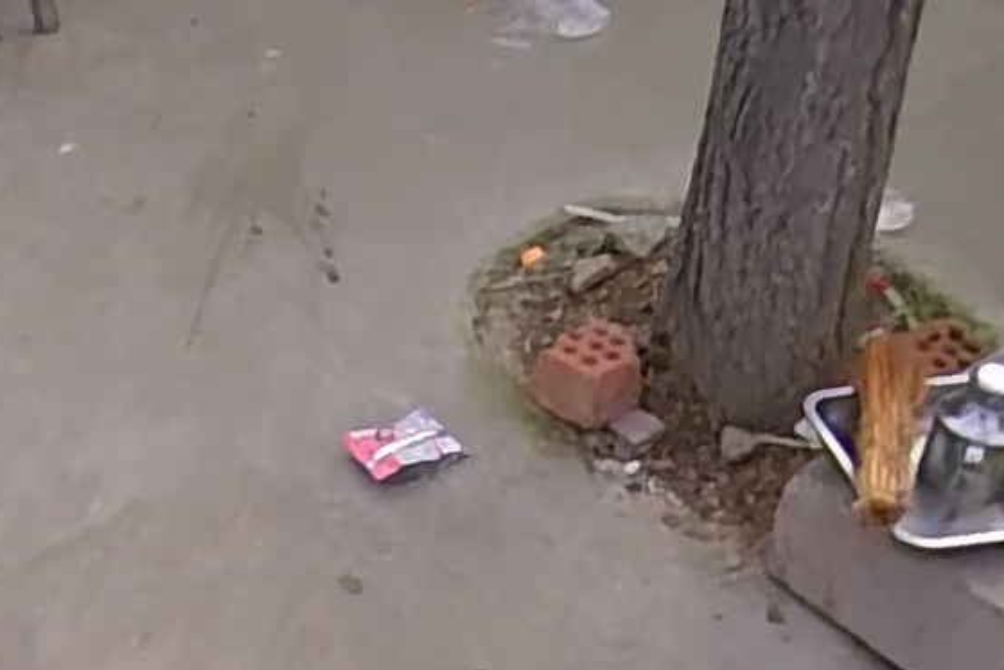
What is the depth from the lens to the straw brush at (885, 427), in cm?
128.7
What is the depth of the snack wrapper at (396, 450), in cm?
152.1
